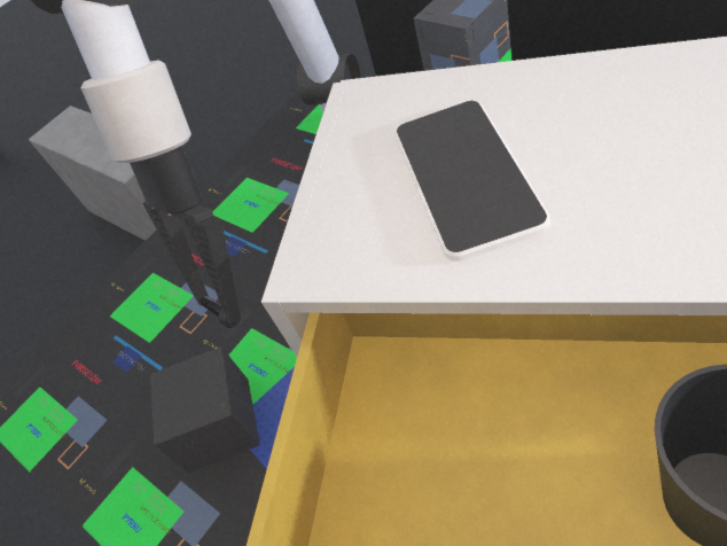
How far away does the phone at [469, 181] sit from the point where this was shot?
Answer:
Around 43.2 centimetres.
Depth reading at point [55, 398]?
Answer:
Around 72.5 centimetres.
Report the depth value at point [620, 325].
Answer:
Around 43.9 centimetres.
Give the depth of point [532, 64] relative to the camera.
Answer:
Around 50.9 centimetres.
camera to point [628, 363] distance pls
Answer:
Around 44.3 centimetres.
